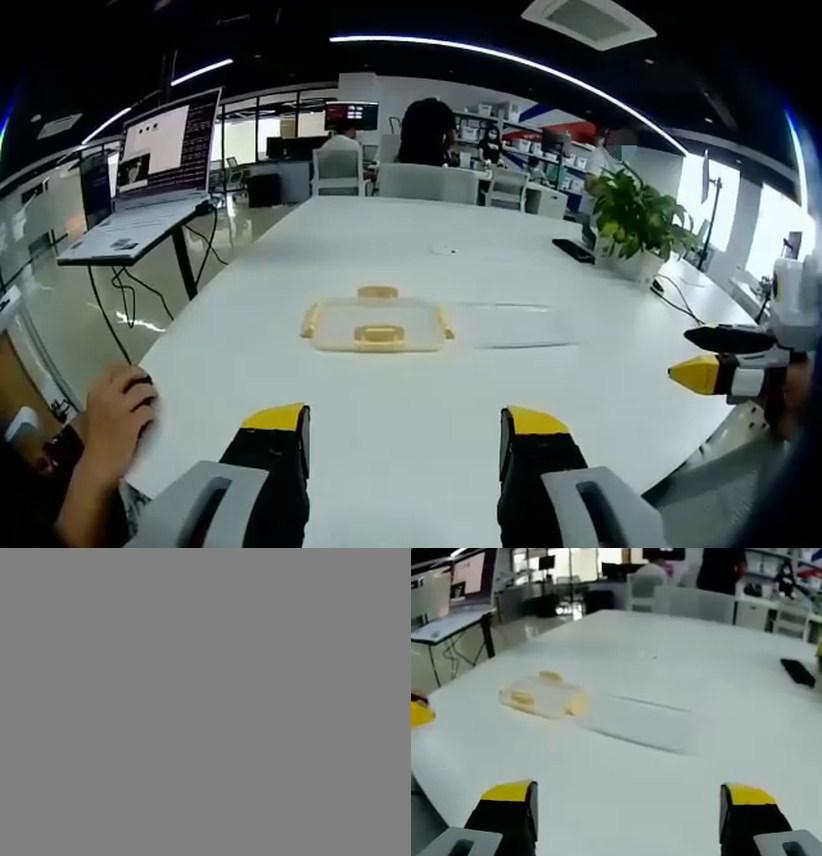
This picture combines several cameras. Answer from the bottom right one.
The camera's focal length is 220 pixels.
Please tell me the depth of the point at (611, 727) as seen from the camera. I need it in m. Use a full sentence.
The depth of the point at (611, 727) is 0.364 meters.

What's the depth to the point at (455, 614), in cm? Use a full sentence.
Along the camera's viewing axis, the point at (455, 614) is 67.9 centimeters out.

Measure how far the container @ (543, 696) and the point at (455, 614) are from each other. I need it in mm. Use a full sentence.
The estimated distance from the point at (455, 614) to the container @ (543, 696) is 642 millimeters.

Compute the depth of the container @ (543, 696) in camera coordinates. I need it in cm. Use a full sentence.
The container @ (543, 696) appears at a camera distance of 44.0 centimeters.

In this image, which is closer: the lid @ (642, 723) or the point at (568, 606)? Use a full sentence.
Between the lid @ (642, 723) and the point at (568, 606), the one more in the foreground is the lid @ (642, 723).

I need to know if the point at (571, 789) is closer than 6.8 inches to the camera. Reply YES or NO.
NO

